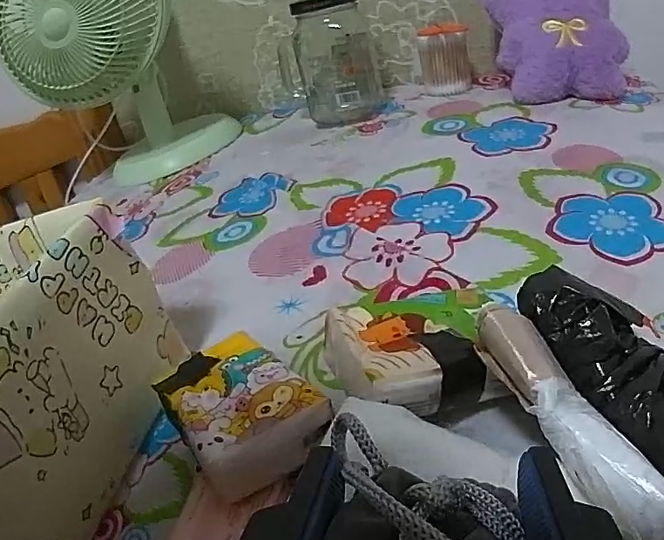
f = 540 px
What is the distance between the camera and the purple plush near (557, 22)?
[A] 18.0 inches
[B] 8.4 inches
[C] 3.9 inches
A
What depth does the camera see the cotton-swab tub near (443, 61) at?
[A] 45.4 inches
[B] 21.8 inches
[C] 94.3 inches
B
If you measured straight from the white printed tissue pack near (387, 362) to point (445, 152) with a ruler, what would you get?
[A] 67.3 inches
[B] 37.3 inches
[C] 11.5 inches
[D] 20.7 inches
C
